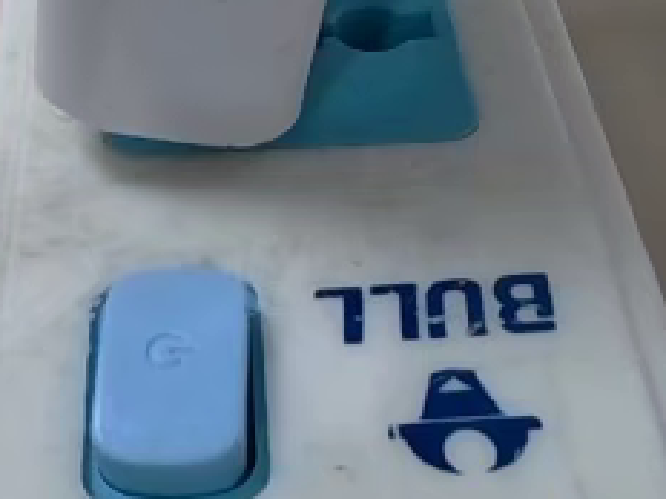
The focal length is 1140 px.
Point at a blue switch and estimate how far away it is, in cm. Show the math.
Location: (173, 336)
Edge pixels: (93, 382), (251, 382)
Size in pixels = 251 − 93 = 158 px
Actual size ≈ 1.1 cm
Depth = focal length × actual size / size in pixels = 1140 × 1.1 / 158 = 7.9 cm
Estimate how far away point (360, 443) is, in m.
0.078
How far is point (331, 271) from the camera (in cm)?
8.8
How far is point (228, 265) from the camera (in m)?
0.089
